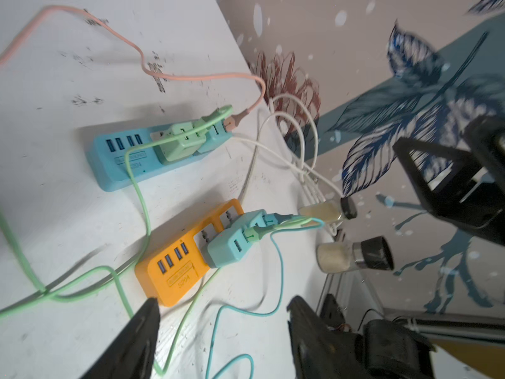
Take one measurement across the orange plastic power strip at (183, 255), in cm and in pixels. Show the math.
Actual span ≈ 16.0 cm
Opposite edges: (145, 293), (238, 201)
Apparent span = sqrt((238 - 145)^2 + (293 - 201)^2) = 131 px
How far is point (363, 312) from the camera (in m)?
0.56
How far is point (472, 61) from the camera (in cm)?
36.3
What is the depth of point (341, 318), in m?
0.46
